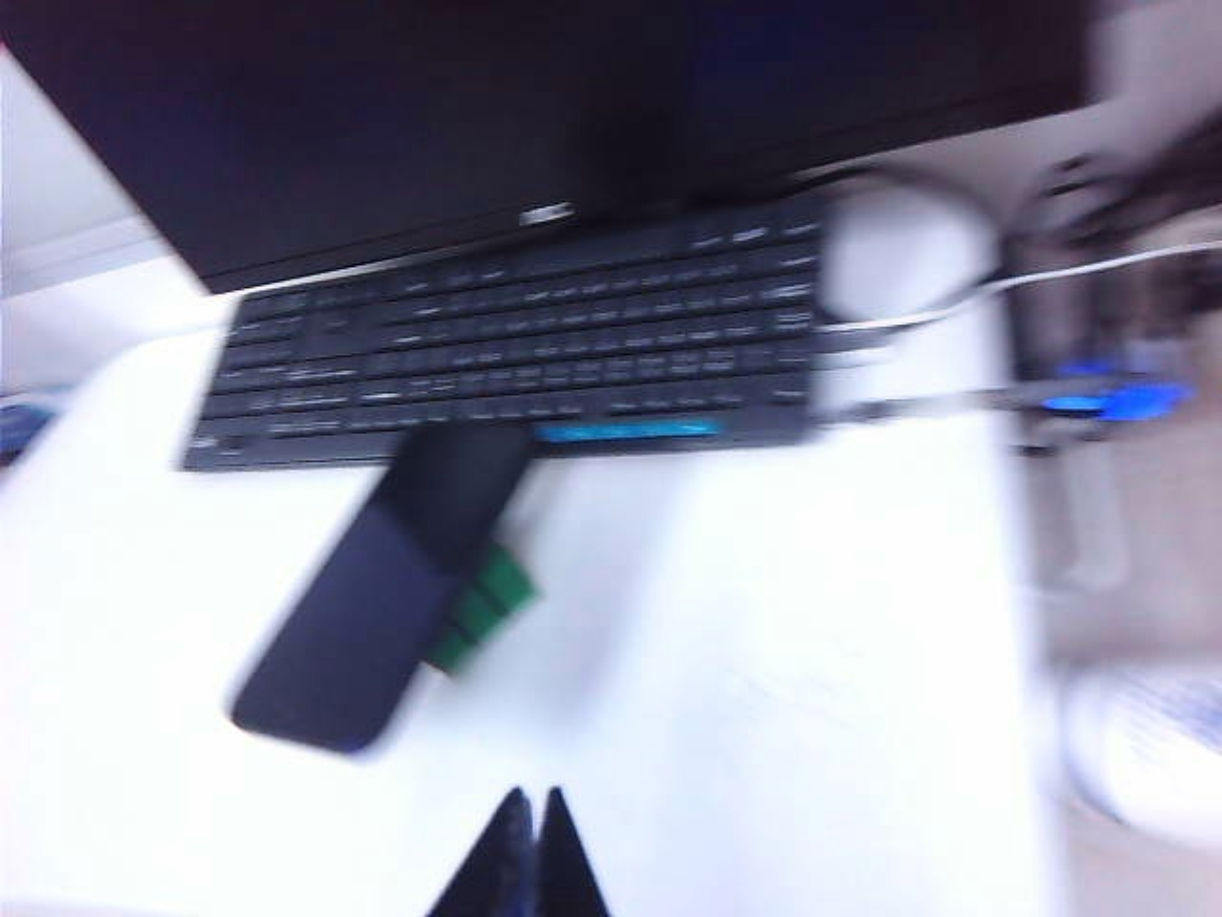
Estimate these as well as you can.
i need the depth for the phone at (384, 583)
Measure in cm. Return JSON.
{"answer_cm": 36.9}
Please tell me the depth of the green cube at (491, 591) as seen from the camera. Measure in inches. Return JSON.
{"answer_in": 15.7}
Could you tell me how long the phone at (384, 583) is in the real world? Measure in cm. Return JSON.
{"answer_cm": 16.3}
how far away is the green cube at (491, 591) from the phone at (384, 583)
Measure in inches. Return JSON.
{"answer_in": 2.0}
